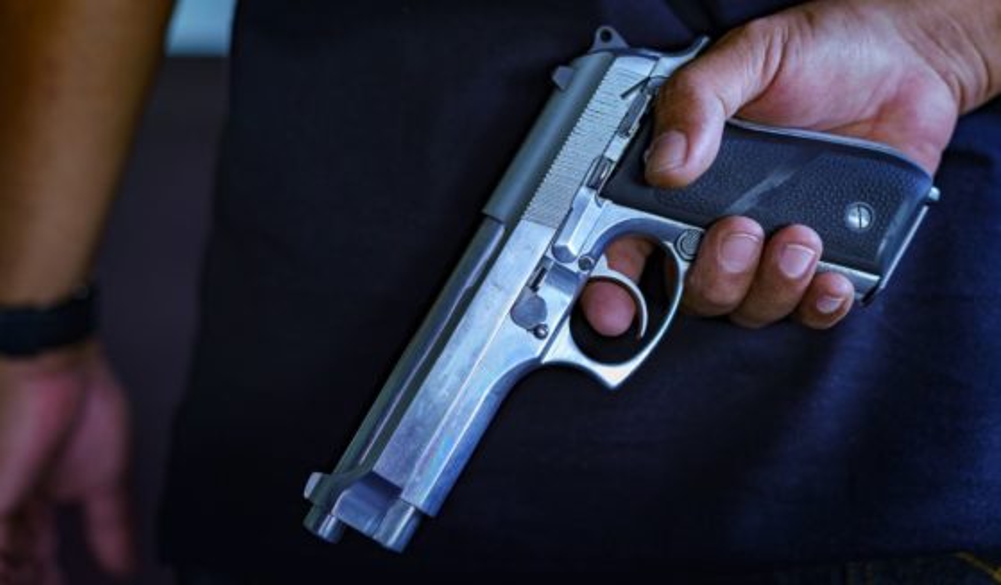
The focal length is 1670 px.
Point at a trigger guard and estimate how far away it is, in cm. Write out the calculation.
Pixel: (604, 369)
Edges: (543, 364), (679, 299)
Size in pixels = sqrt((679 - 543)^2 + (364 - 299)^2) = 151 px
Real size ≈ 5.2 cm
Depth = focal length * real size / size in pixels = 1670 * 5.2 / 151 = 57.5 cm
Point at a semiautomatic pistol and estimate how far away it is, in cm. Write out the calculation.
Pixel: (568, 253)
Edges: (305, 494), (858, 140)
Size in pixels = sqrt((858 - 305)^2 + (494 - 140)^2) = 657 px
Real size ≈ 22.4 cm
Depth = focal length * real size / size in pixels = 1670 * 22.4 / 657 = 56.9 cm
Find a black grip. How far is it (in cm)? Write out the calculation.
Pixel: (792, 188)
Edges: (616, 170), (924, 203)
Size in pixels = sqrt((924 - 616)^2 + (203 - 170)^2) = 310 px
Real size ≈ 10.4 cm
Depth = focal length * real size / size in pixels = 1670 * 10.4 / 310 = 56.0 cm
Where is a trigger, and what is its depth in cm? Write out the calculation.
Pixel: (627, 285)
Edges: (598, 258), (647, 321)
Size in pixels = sqrt((647 - 598)^2 + (321 - 258)^2) = 80 px
Real size ≈ 2.8 cm
Depth = focal length * real size / size in pixels = 1670 * 2.8 / 80 = 58.5 cm
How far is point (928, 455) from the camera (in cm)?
55.1
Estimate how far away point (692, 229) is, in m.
0.576
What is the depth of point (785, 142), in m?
0.558
